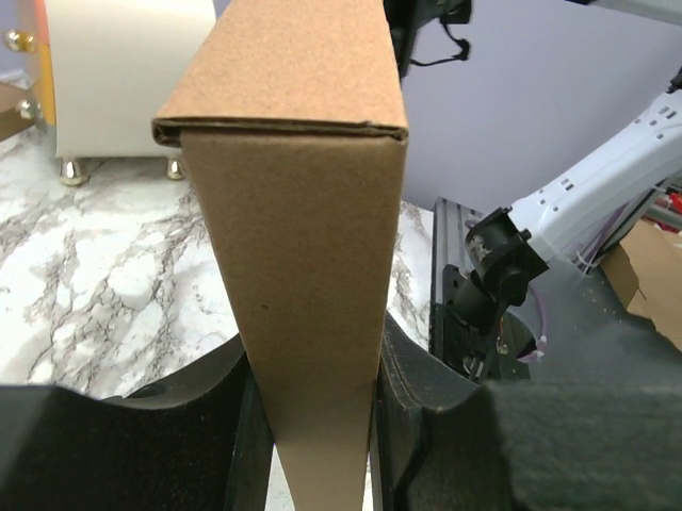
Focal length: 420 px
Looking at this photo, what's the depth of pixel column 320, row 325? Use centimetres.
7.8 centimetres
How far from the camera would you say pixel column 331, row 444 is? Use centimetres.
12.3 centimetres
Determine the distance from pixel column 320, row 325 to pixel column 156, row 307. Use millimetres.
388 millimetres
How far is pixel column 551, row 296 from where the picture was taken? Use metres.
0.668 metres
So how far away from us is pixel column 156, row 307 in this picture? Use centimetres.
41.7 centimetres
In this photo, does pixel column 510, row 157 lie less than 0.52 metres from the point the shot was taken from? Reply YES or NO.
NO
